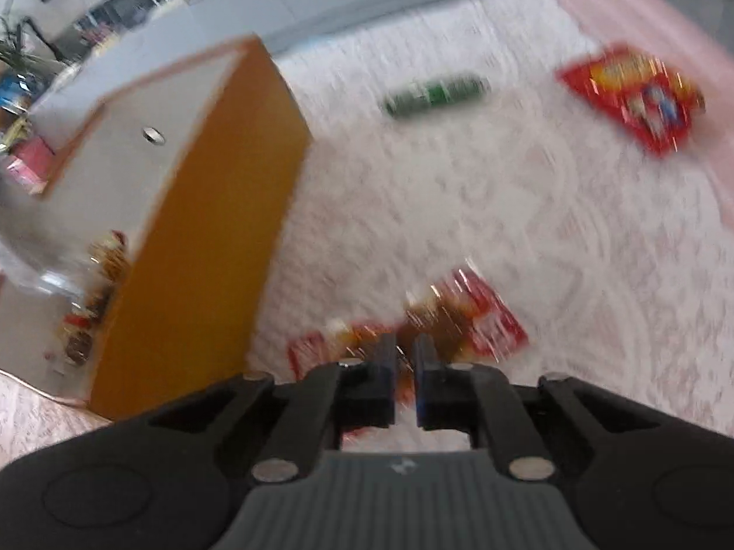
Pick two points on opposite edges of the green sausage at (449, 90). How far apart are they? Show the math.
True size: about 9.2 cm
Edges: (384, 109), (486, 81)
Apparent size = sqrt((486 - 384)^2 + (109 - 81)^2) = 106 px
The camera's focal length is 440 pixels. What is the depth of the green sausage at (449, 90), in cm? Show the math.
Distance from the camera = focal length * true size / apparent size = 440 * 9.2 / 106 = 38.2 cm
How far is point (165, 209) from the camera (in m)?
0.21
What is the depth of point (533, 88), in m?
0.35
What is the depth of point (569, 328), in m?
0.23
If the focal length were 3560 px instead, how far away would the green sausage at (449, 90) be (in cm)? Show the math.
Distance from the camera = focal length * true size / apparent size = 3560 * 9.2 / 106 = 309.0 cm
